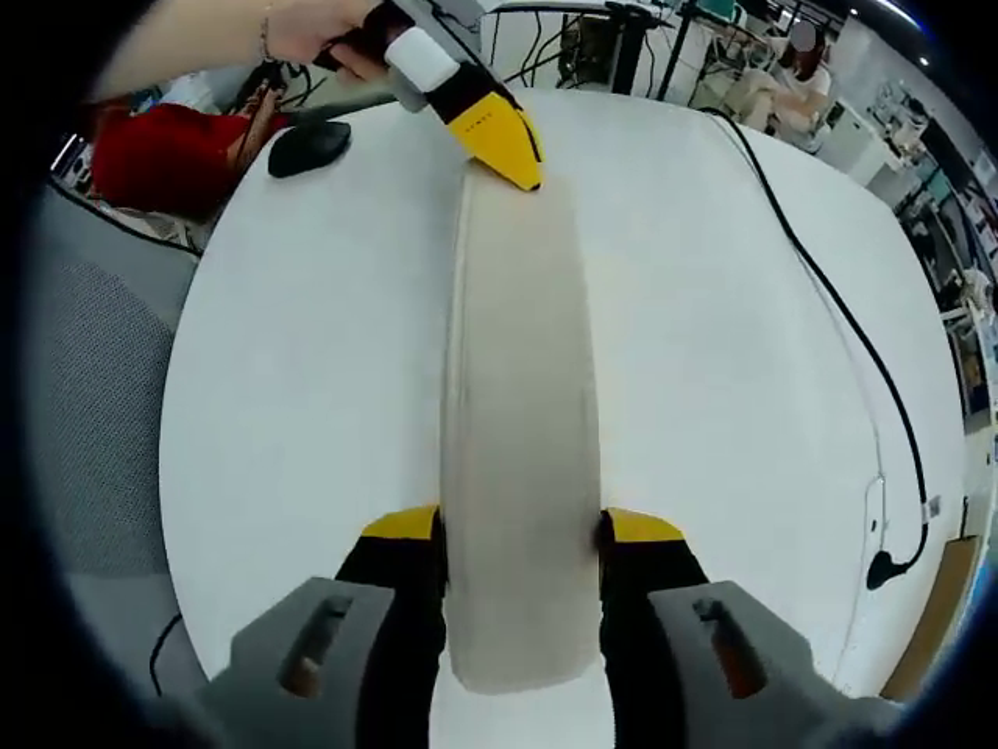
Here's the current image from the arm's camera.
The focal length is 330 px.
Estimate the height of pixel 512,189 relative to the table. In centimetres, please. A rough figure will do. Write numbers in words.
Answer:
Five centimetres
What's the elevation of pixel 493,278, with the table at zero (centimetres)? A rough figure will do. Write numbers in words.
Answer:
Five centimetres
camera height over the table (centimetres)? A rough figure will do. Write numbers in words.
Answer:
Fifteen centimetres
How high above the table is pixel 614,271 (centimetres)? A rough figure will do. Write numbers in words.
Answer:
Zero centimetres
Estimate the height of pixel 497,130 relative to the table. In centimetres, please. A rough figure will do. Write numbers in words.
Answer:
Seven centimetres
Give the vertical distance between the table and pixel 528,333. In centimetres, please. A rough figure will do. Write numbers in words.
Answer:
Four centimetres
